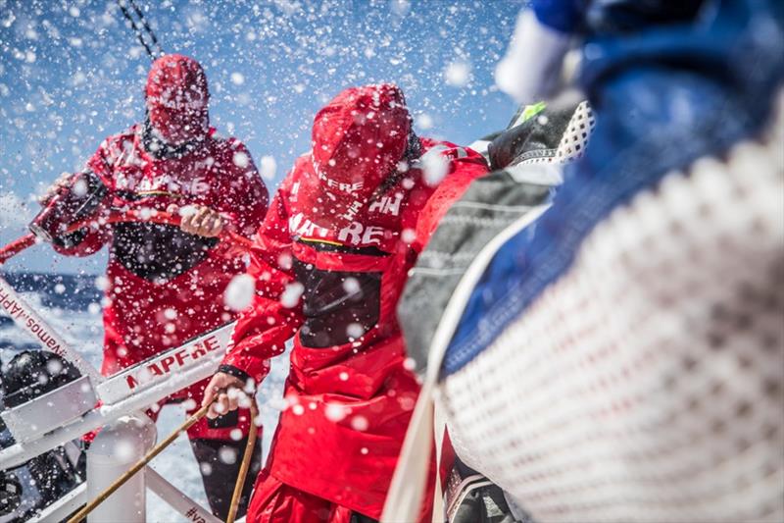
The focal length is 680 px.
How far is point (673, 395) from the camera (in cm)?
75.8
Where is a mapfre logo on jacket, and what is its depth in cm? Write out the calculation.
Position in the image: (339, 235)
Endpoints: (288, 227), (391, 236)
Apparent size = √((391 − 288)² + (236 − 227)²) = 103 px
True size ≈ 27.4 cm
Depth = focal length × true size / apparent size = 680 × 27.4 / 103 = 180.9 cm
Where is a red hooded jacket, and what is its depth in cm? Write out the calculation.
Position in the image: (346, 291)
Endpoints: (317, 495), (375, 85)
Apparent size = √((375 − 317)² + (495 − 85)²) = 414 px
True size ≈ 109.5 cm
Depth = focal length × true size / apparent size = 680 × 109.5 / 414 = 179.9 cm
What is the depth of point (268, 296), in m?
1.988
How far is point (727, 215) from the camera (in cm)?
71.8
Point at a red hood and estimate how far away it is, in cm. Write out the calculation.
Position in the image: (354, 151)
Endpoints: (318, 223), (388, 83)
Apparent size = √((388 − 318)² + (223 − 83)²) = 157 px
True size ≈ 37.9 cm
Depth = focal length × true size / apparent size = 680 × 37.9 / 157 = 164.2 cm
